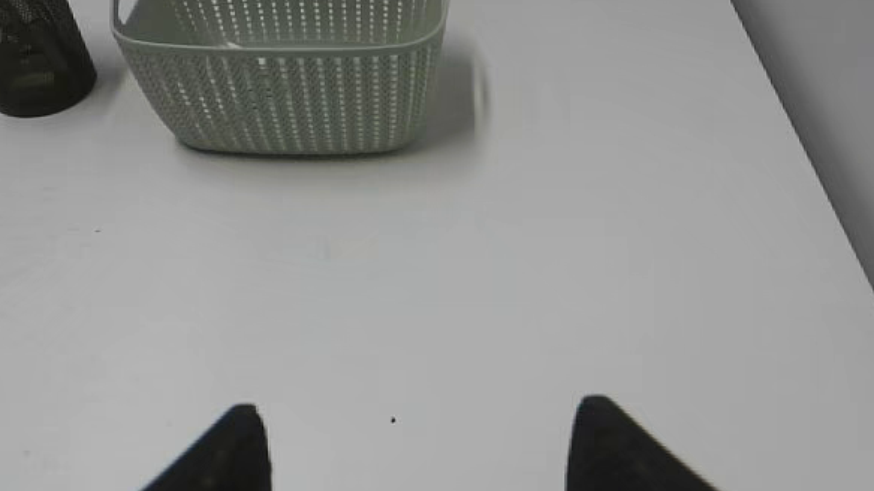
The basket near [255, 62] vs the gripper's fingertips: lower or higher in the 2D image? higher
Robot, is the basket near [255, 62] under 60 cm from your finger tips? yes
